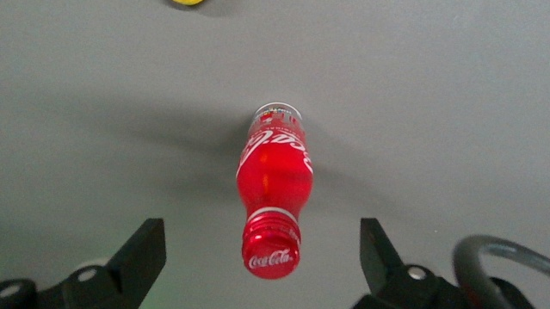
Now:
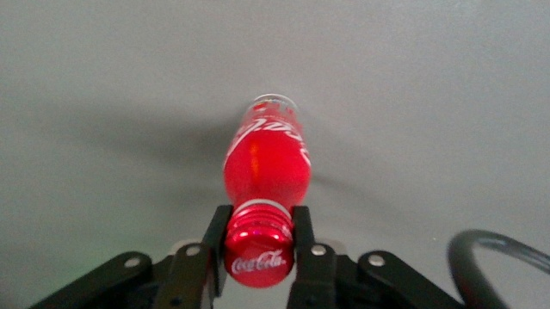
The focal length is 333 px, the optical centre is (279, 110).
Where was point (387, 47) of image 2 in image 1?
[390, 58]
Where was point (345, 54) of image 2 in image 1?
[351, 65]
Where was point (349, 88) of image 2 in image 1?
[355, 95]
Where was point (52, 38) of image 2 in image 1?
[85, 55]
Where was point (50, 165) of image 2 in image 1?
[85, 169]
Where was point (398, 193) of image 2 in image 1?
[401, 190]
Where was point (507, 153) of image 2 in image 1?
[503, 153]
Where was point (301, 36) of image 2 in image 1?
[311, 49]
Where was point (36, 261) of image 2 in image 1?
[74, 253]
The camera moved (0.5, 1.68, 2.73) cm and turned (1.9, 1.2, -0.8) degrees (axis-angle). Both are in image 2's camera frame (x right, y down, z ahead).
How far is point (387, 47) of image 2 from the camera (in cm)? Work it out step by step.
In image 1: (390, 58)
Lens distortion: small
Without the rotation = (390, 58) rotated by (-1.9, -1.2, 0.8) degrees = (382, 71)
Shift in y = 71 - 47 = 24 px
Pixels from centre = 71 - 110 = -39 px
Depth = (focal length * move down - pixels from centre * move ahead) / shift = (333 * 1.68 - (-39) * 2.73) / 24 = (559.44 - (-106.47)) / 24 = 665.91 / 24 = 27.7 cm
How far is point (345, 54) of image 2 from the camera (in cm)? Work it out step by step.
In image 1: (351, 65)
Lens distortion: small
Without the rotation = (351, 65) rotated by (-1.9, -1.2, 0.8) degrees = (344, 77)
Shift in y = 77 - 54 = 23 px
Pixels from centre = 77 - 110 = -33 px
Depth = (focal length * move down - pixels from centre * move ahead) / shift = (333 * 1.68 - (-33) * 2.73) / 23 = (559.44 - (-90.09)) / 23 = 649.53 / 23 = 28.2 cm
